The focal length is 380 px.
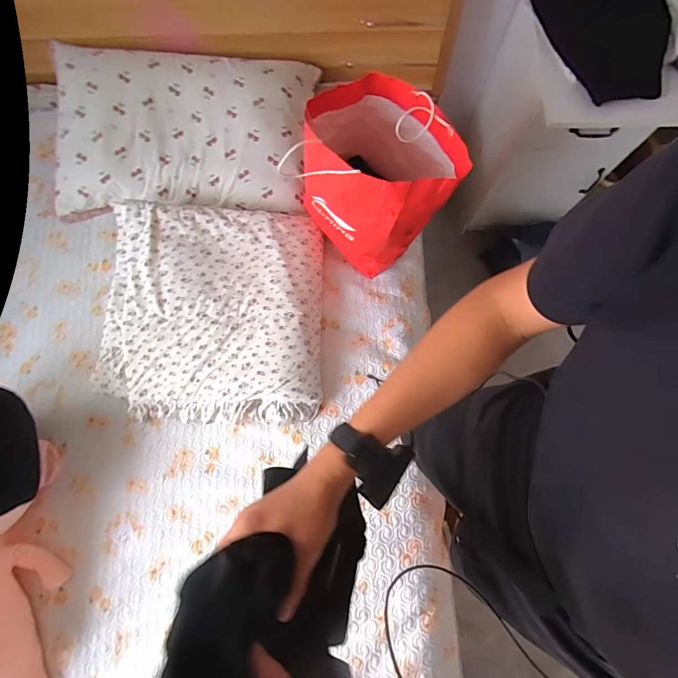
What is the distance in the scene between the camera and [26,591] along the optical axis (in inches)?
32.97

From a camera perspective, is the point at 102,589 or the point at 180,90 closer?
the point at 102,589

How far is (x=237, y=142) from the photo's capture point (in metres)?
0.994

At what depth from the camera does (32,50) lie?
108.5cm

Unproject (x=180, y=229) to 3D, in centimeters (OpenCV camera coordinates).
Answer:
(-38.9, -26.9, 94.2)

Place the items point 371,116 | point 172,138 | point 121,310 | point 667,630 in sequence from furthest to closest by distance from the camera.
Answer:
point 172,138, point 121,310, point 371,116, point 667,630

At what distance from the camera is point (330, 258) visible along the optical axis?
107.4cm

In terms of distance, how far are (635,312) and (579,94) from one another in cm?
127.2

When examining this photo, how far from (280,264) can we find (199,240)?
0.683 ft

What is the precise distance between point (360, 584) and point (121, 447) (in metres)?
0.653

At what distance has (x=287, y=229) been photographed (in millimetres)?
968

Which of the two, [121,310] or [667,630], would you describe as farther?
[121,310]

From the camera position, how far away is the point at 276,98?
99.4cm

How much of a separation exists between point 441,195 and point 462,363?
0.493 m

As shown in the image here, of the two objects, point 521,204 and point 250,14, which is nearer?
point 250,14

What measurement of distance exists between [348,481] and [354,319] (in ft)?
2.182

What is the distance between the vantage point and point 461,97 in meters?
1.225

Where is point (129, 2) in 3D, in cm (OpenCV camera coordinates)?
(-52.0, -83.7, 95.3)

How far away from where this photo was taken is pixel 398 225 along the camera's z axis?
0.812 meters

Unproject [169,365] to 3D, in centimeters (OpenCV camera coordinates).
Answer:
(-39.9, 6.2, 90.1)

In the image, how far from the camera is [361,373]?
971 mm

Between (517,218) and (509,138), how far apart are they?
0.269 metres

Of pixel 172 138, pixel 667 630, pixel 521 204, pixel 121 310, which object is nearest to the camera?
pixel 667 630
